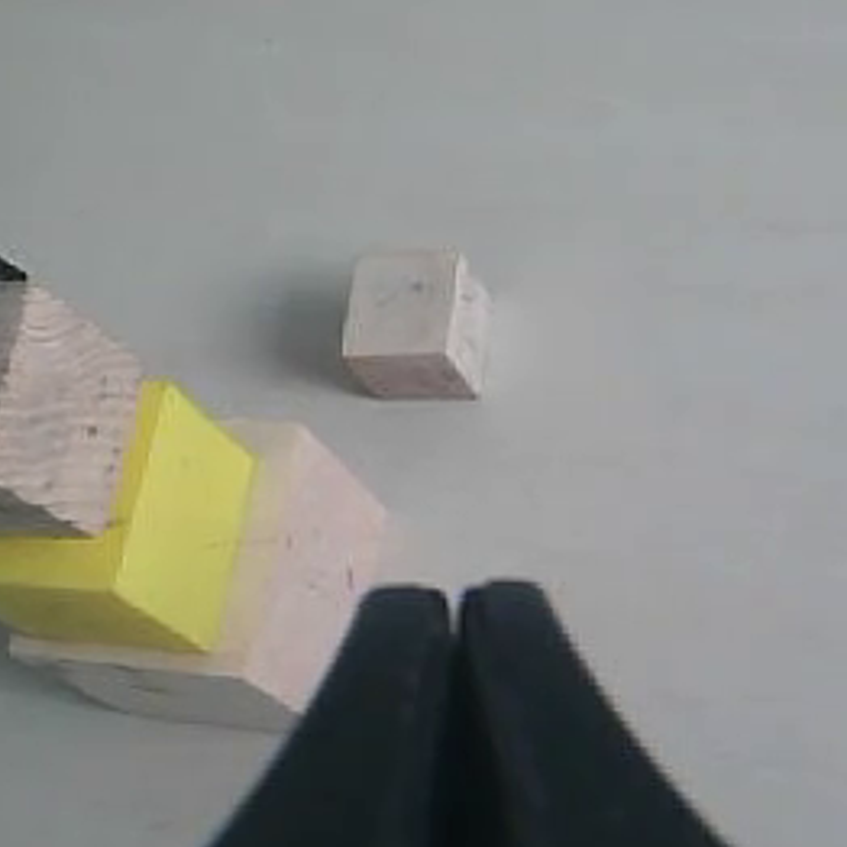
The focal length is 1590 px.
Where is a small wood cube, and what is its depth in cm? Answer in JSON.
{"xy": [415, 341], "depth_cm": 53.6}
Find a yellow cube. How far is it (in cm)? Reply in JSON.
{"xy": [140, 583], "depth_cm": 42.0}
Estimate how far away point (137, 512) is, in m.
0.419
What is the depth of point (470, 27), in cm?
64.9
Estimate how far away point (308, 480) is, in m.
0.490
